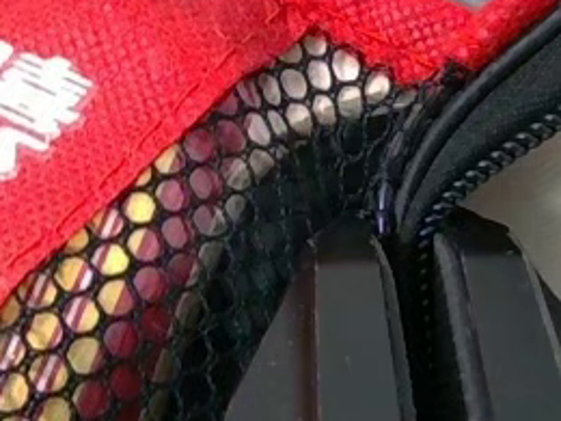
> Depth reading at the surface at (x=462, y=109)? Tell me briefly.
Close to 0.083m.
> Is the surface at (x=52, y=404) set back farther from the camera than the surface at (x=318, y=383)? Reply YES or NO.
YES
> If you measured straight from the surface at (x=318, y=383) to the surface at (x=391, y=165) with a ruler, what would you get? Tell me briefly.
Roughly 0.030m.
> Checking: how far is the surface at (x=391, y=165) from my camera right now? Tell me briefly.
It's 0.088m away.
> Does the gap between the lens and the surface at (x=83, y=387) exceed 0.06m? Reply YES or NO.
YES
> The surface at (x=78, y=342) or the surface at (x=516, y=340), which one's closer? Tell me briefly.
The surface at (x=516, y=340), it seems.
